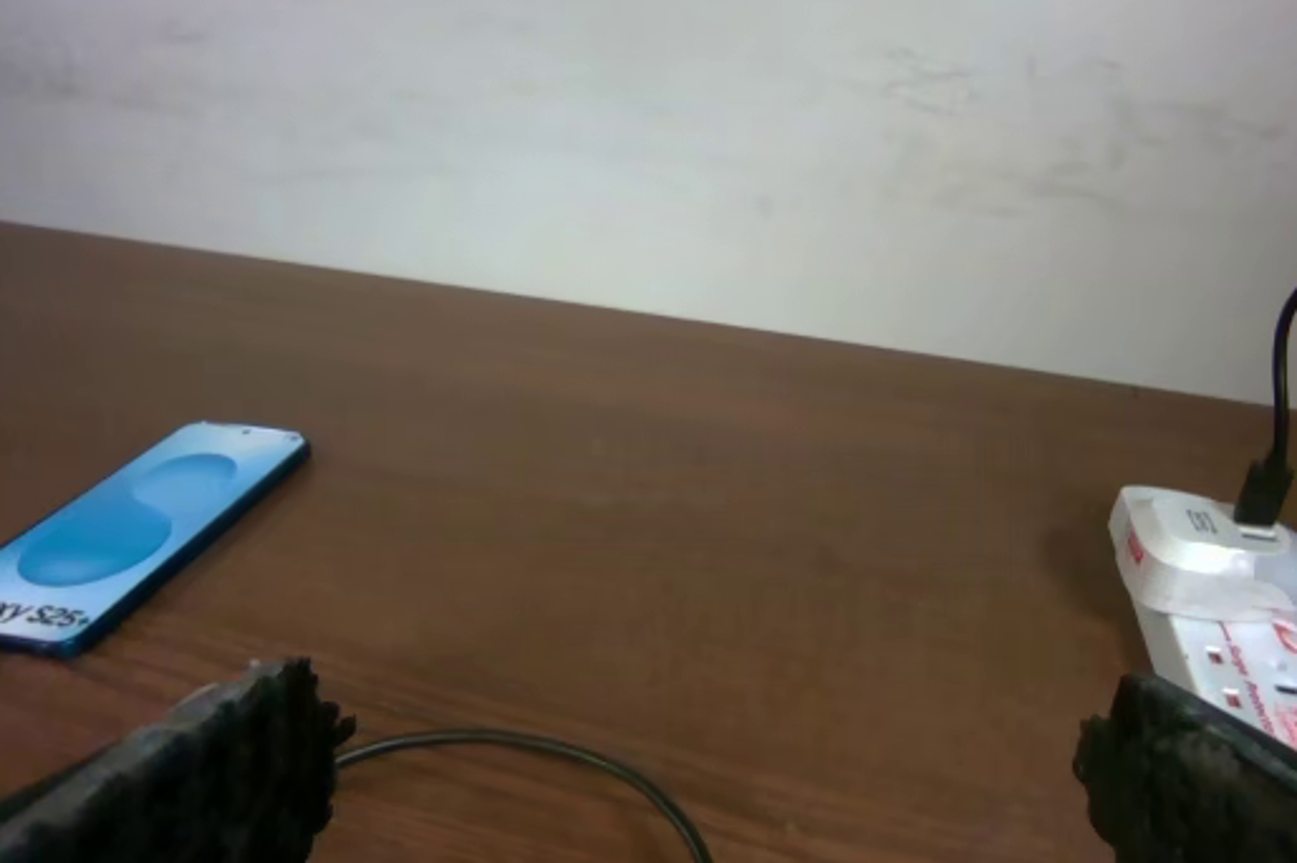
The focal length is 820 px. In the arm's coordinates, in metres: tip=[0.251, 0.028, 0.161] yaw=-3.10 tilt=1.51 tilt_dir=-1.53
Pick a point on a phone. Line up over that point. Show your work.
Phone: pixel (39, 599)
Spot straight below the gripper: below the picture
Offset right in the picture ≈ -0.262 m
Offset up in the picture ≈ 0.178 m
Picture right, in the arm's axes = (cos(yaw), sin(yaw)) = (cos(-3.10), sin(-3.10)) = (-0.999, -0.042)
Picture up, in the arm's axes = (-sin(yaw), cos(yaw)) = (0.042, -0.999)
Move = offset right × picture right + offset up × picture up = -0.262 × (-0.999, -0.042) + 0.178 × (0.042, -0.999) = (0.269, -0.167) m
New position = tip + move = (0.251, 0.028) + (0.269, -0.167) = (0.520, -0.139) m
Length of the move = √(0.269² + (-0.167)²) = 0.317 m
Lined up before moving (within 0.02 m)? 0.317 ≥ 0.02, so no
